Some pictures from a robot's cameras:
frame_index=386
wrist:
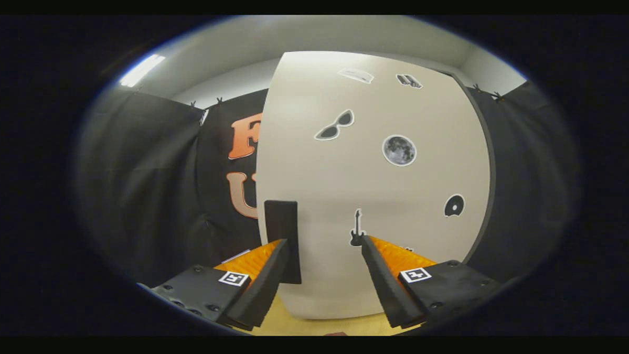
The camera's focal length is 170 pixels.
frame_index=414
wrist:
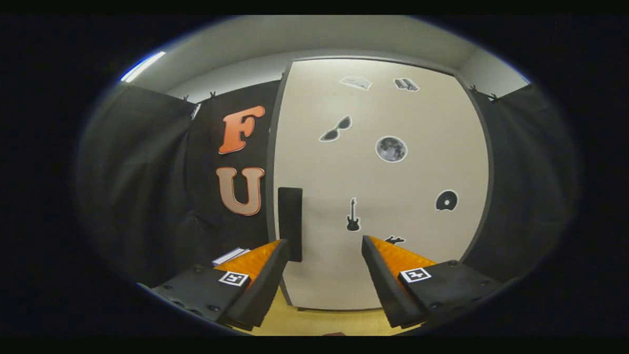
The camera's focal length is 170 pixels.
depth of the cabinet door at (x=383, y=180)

Roughly 25.0 cm from the viewpoint.

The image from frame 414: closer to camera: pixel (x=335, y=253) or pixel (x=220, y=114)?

Pixel (x=335, y=253) is closest.

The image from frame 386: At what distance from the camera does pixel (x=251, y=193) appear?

About 93.5 cm from the camera.

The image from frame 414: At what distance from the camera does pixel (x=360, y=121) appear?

About 25.8 cm from the camera.

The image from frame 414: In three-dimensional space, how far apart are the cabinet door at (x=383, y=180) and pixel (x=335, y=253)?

roughly 16.0 cm

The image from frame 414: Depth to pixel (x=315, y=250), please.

Somewhere near 26.7 cm.

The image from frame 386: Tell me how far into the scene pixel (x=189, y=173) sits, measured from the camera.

The depth is 97.0 cm.

